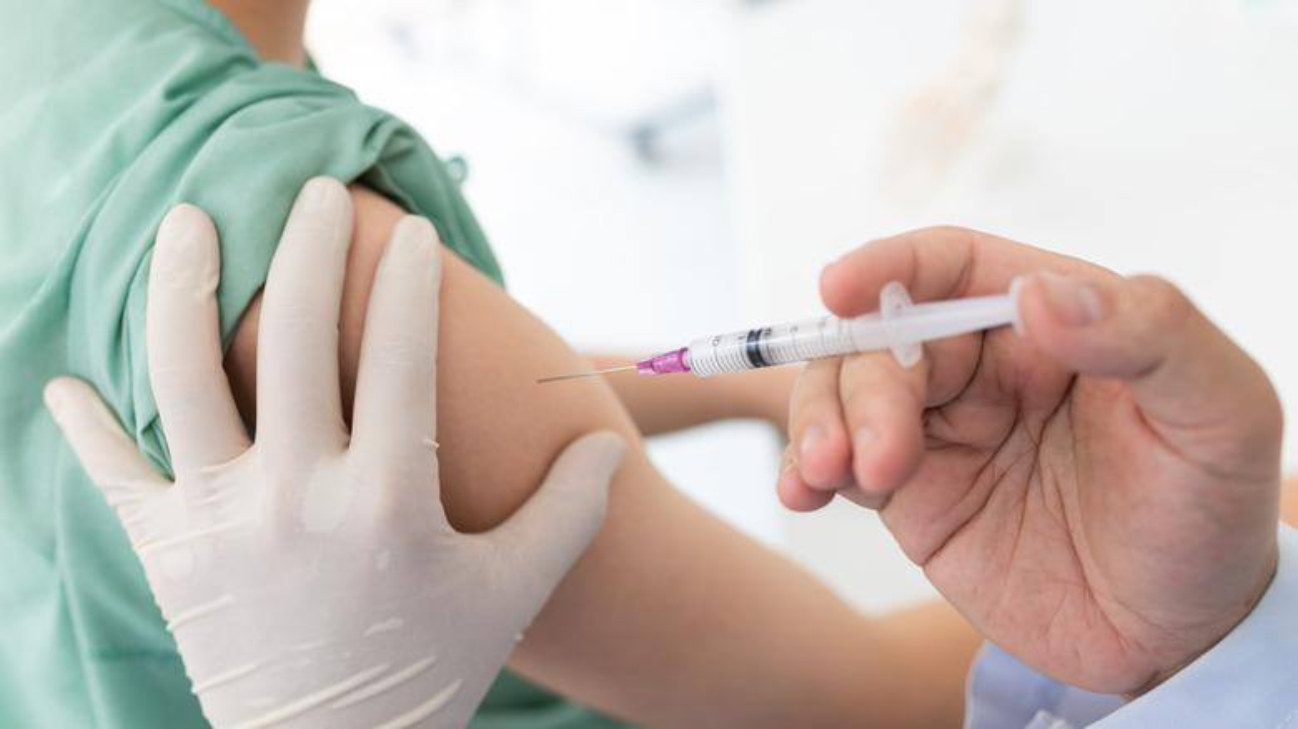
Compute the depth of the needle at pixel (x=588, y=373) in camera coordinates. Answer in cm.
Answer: ~30.5 cm
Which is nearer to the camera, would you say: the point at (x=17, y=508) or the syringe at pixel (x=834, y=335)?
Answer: the syringe at pixel (x=834, y=335)
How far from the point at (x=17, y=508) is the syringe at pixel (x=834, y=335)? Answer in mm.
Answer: ~217 mm
